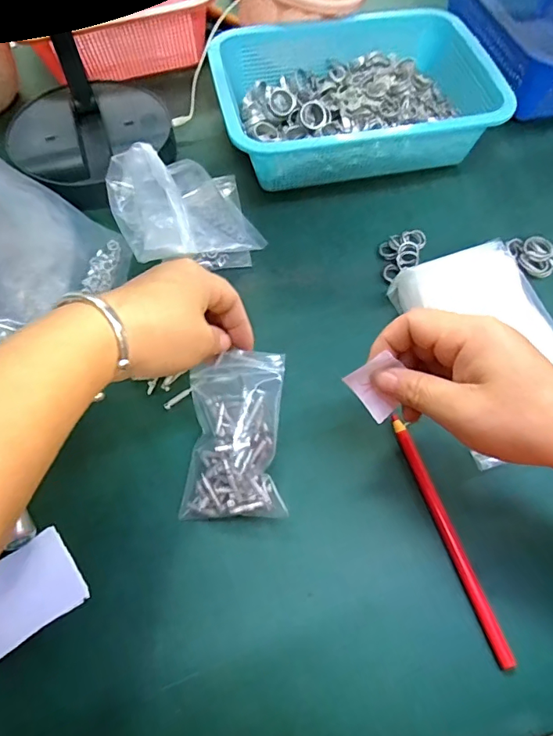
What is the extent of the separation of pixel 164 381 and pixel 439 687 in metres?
0.27

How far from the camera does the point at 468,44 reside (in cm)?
48.0

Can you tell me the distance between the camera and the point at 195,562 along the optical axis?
311mm

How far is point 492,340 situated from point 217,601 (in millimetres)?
229

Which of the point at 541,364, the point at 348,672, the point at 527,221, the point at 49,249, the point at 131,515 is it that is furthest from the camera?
the point at 527,221

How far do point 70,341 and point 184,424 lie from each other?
0.506 feet

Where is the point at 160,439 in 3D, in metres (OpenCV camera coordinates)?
(-0.086, 0.053, 0.350)

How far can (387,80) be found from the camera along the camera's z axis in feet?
1.60

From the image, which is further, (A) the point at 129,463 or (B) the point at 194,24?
(B) the point at 194,24

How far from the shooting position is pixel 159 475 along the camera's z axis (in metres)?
0.34

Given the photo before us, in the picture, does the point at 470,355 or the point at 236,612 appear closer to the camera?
the point at 470,355

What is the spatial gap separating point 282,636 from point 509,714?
136 mm

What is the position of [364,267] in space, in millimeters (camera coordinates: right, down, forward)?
(80, -92, 433)

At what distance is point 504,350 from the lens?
0.758 ft

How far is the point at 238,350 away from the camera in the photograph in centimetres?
33.1

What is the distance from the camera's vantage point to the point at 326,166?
17.84 inches

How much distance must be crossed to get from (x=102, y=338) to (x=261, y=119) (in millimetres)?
358

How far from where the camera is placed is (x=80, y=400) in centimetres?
21.3

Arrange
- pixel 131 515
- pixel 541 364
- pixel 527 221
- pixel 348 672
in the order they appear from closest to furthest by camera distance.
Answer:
pixel 541 364 → pixel 348 672 → pixel 131 515 → pixel 527 221

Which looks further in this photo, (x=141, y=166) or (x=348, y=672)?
(x=141, y=166)

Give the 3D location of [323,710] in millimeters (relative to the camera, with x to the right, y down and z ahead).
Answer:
(28, 201, 275)

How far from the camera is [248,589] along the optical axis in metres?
0.30

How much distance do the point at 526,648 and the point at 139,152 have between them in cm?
45.8
